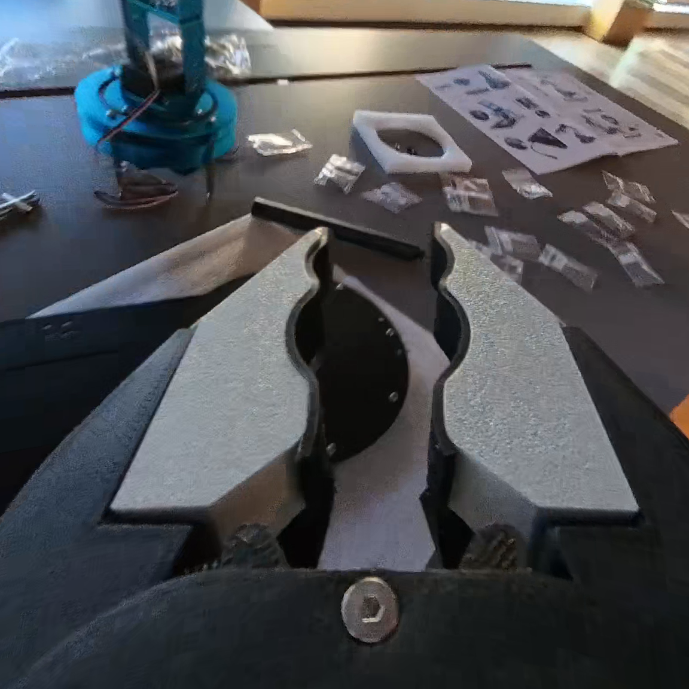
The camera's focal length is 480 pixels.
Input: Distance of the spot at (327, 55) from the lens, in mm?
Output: About 699 mm from the camera.
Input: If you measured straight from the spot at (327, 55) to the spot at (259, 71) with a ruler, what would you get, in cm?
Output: Around 14.8 cm, point to point.
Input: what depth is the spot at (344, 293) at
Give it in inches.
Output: Estimated at 14.8 in.
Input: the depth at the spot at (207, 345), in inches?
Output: 3.7 in, roughly.
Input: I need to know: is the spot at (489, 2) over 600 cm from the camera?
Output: No
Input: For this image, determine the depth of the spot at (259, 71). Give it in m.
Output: 0.615 m from the camera.
